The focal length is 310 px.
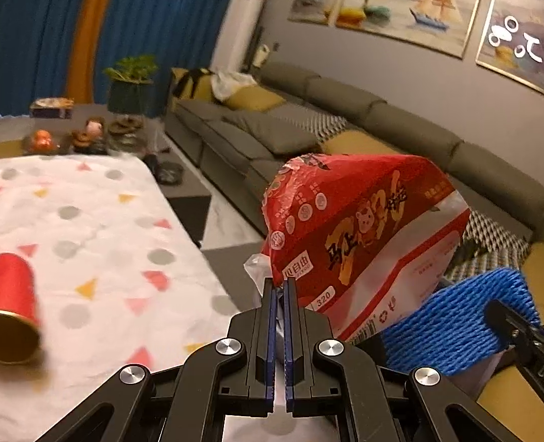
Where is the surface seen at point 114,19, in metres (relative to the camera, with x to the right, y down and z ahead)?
(-1.544, -1.918, 2.208)

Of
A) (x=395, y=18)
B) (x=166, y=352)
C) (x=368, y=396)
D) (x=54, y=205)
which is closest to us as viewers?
(x=368, y=396)

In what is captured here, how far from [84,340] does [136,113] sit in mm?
1154

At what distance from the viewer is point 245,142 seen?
177.8 centimetres

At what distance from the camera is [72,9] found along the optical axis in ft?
6.189

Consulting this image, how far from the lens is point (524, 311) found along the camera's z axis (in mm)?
154

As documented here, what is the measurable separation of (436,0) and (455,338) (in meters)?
2.322

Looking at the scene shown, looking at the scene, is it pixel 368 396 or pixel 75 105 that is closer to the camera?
pixel 368 396

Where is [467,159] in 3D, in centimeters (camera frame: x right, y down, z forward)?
(107.6, -33.3, 142.6)

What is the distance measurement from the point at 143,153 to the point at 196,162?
49.15 inches

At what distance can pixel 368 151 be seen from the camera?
1671 mm

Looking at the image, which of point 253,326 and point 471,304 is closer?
point 253,326

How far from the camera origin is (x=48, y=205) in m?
0.348

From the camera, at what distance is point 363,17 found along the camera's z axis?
2.005 meters

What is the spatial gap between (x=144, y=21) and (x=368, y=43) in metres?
2.149

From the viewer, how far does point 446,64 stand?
1.585m

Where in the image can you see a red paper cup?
(4, 314)

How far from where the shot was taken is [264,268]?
0.133 m

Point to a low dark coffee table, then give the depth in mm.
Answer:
[183, 198], 994 mm
